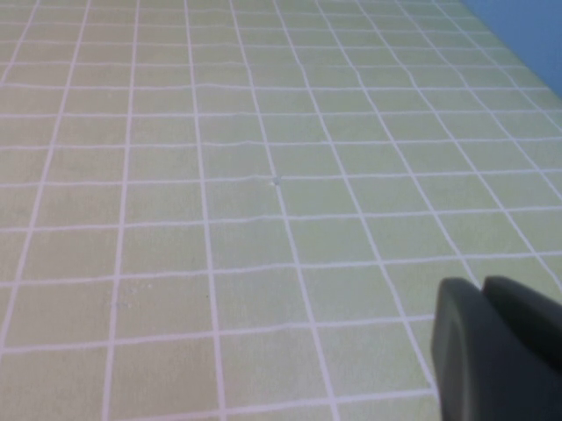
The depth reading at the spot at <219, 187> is 36 cm.
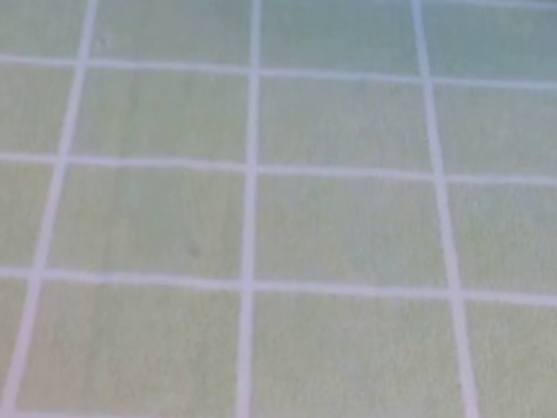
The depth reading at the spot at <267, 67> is 34 cm.
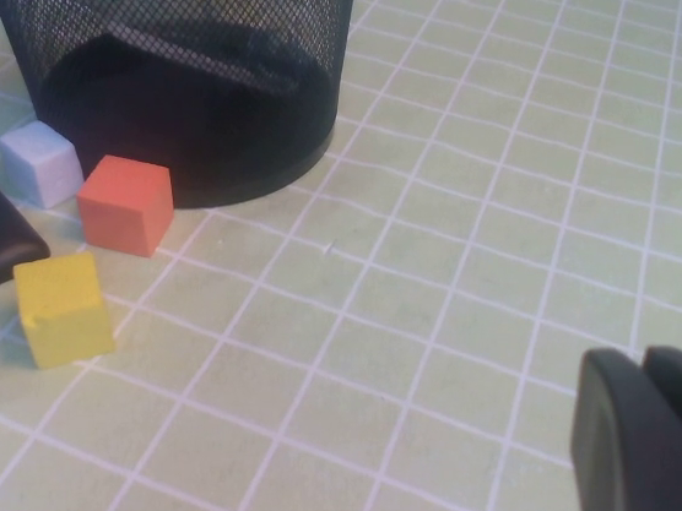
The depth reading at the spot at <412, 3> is 63 cm.
